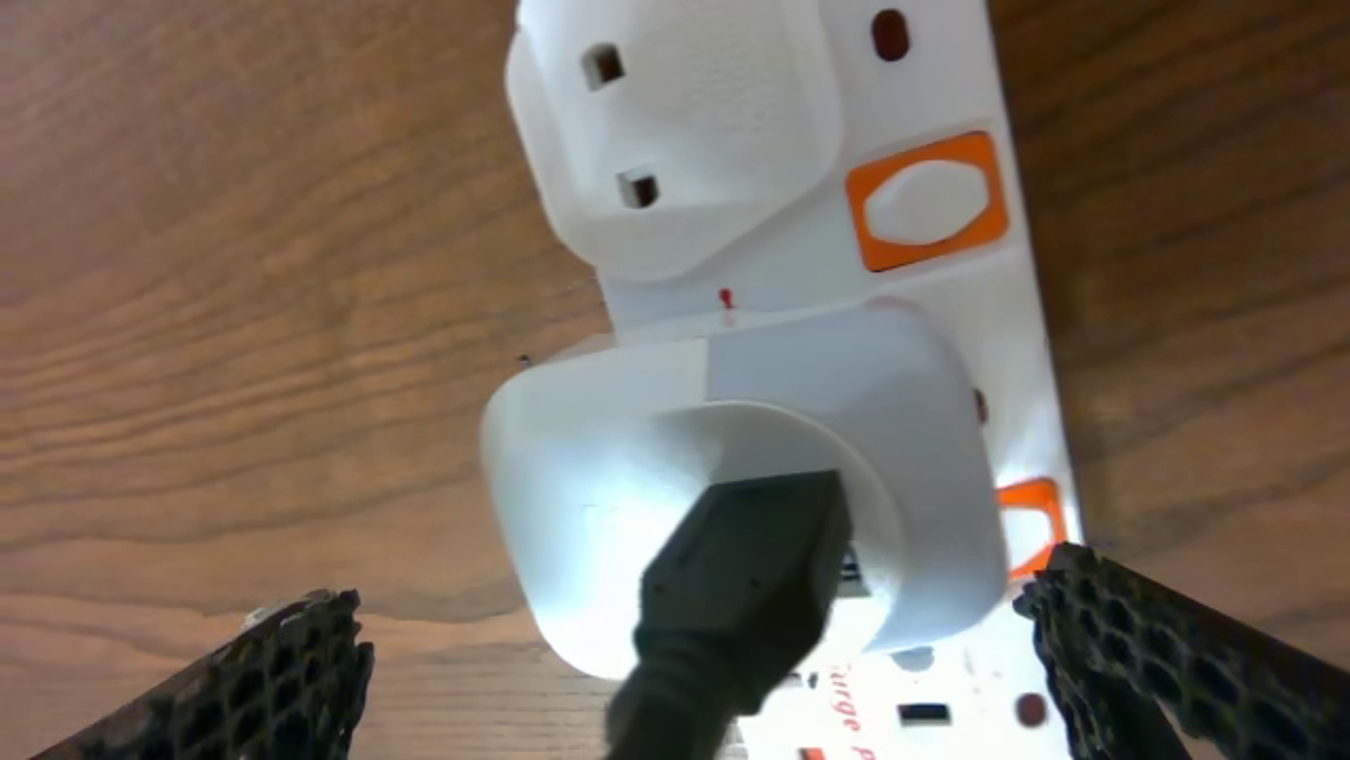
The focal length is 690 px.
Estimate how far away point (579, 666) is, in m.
0.098
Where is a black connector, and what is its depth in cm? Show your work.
Location: (743, 573)
Edge pixels: (643, 594), (816, 640)
Apparent size = sqrt((816 - 643)^2 + (640 - 594)^2) = 179 px
Physical size ≈ 1.5 cm
Distance from the camera = focal length * physical size / apparent size = 690 * 1.5 / 179 = 5.8 cm
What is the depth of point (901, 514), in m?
0.075
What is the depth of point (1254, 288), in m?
0.108
